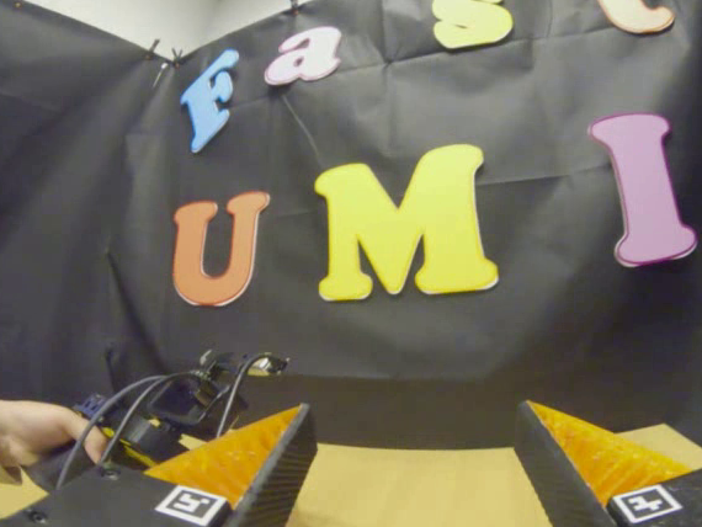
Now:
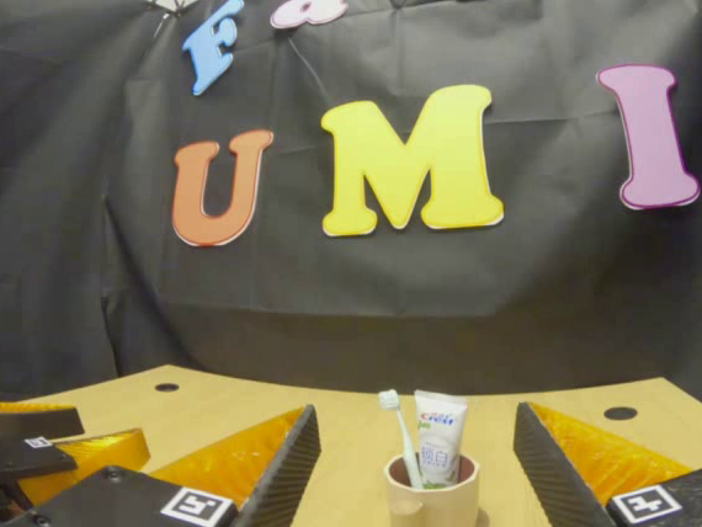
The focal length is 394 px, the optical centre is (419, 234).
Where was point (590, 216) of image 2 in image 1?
[585, 275]
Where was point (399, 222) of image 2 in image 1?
[394, 287]
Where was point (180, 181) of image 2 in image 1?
[180, 240]
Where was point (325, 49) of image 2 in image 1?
[318, 108]
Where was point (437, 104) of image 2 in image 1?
[429, 166]
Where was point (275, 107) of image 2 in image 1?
[270, 168]
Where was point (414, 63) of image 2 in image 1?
[406, 121]
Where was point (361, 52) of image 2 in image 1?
[353, 111]
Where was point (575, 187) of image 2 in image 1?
[570, 247]
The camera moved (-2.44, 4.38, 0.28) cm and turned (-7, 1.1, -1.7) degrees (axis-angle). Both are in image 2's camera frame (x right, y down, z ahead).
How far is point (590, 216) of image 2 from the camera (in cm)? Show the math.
Match in image 1: (585, 275)
Lens distortion: too large to triangulate
Depth ≈ 59.9 cm
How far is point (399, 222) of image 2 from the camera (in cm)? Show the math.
Match in image 1: (394, 287)
Lens distortion: too large to triangulate
Depth ≈ 73.1 cm
